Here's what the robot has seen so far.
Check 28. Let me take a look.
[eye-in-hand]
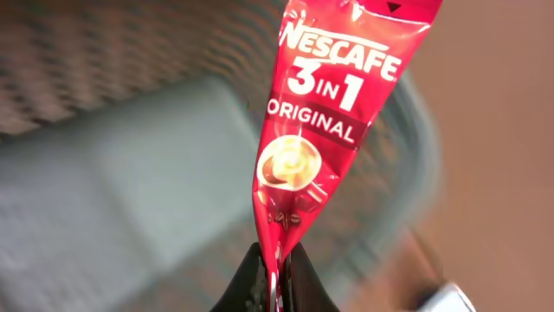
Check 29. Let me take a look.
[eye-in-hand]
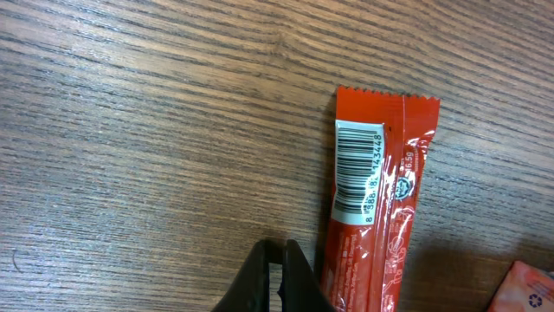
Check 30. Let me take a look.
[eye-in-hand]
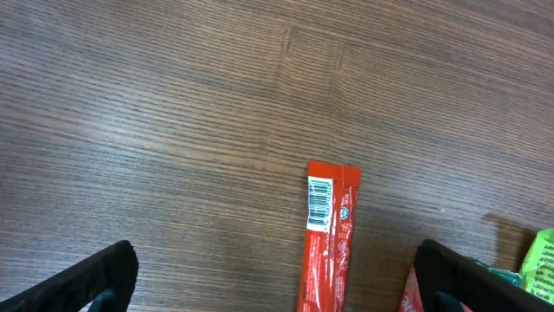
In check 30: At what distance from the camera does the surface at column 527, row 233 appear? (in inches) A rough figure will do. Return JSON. {"estimate_in": 8}
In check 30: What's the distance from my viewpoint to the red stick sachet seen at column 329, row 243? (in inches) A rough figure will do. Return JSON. {"estimate_in": 7}
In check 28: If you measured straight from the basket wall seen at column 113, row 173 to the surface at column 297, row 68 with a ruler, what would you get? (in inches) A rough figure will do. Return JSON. {"estimate_in": 13}
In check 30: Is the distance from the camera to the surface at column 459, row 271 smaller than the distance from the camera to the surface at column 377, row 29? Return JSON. {"estimate": true}
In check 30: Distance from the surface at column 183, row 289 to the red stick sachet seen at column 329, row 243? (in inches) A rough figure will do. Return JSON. {"estimate_in": 4}
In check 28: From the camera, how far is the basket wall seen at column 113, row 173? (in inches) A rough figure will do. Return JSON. {"estimate_in": 14}
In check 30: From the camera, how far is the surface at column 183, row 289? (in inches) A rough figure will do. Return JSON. {"estimate_in": 7}
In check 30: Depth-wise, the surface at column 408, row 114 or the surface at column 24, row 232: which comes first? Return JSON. {"estimate": "surface at column 24, row 232"}
